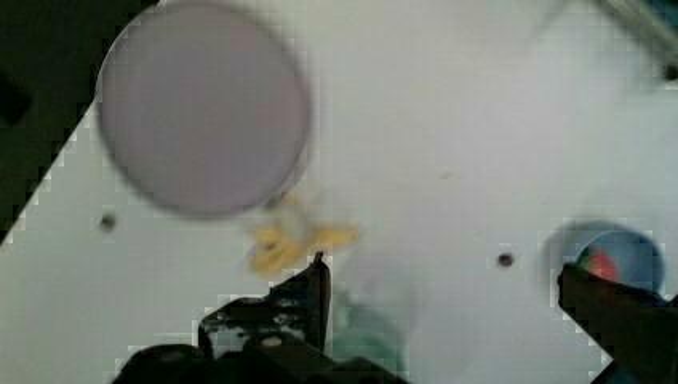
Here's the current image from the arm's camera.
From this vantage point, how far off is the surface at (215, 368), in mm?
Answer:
About 99 millimetres
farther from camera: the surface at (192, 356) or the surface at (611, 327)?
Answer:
The surface at (611, 327)
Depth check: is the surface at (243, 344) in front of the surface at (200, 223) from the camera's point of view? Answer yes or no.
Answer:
Yes
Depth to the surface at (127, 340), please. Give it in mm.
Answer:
About 531 millimetres
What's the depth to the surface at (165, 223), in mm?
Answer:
About 524 millimetres
